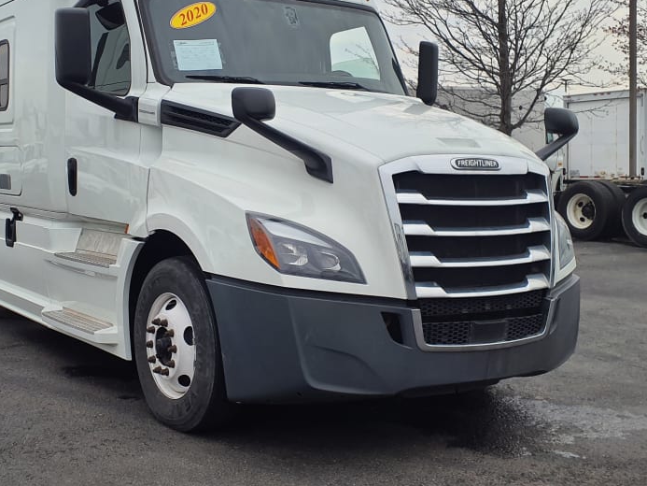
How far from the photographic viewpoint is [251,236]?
4.56 metres

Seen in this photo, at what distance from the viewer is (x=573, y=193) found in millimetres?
16594

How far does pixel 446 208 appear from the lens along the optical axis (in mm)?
4737

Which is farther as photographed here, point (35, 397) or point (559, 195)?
point (559, 195)

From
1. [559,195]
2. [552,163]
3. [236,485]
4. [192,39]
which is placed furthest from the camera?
[552,163]

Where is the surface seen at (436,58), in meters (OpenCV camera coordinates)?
(0.84, -1.38, 7.20)

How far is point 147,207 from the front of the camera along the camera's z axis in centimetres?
541

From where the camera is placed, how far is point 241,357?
15.2 feet

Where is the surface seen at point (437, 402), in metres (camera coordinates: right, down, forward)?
(0.70, 0.99, 6.02)

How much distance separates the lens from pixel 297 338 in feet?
14.7

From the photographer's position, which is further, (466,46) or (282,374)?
(466,46)

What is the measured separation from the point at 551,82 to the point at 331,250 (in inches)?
653

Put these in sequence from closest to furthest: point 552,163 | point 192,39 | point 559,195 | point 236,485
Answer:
point 236,485 < point 192,39 < point 559,195 < point 552,163

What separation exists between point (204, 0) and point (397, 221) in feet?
7.10

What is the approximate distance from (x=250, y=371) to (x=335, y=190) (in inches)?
38.2

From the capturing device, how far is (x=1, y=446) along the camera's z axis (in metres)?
4.93

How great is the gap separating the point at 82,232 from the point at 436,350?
2897mm

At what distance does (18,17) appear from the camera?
7208mm

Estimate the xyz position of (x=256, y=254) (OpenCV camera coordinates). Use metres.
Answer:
(-0.32, 0.06, 4.54)

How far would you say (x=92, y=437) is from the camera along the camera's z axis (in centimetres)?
509

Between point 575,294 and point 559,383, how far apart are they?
1291 mm

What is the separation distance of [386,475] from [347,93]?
2.34 metres

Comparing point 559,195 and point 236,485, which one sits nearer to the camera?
point 236,485
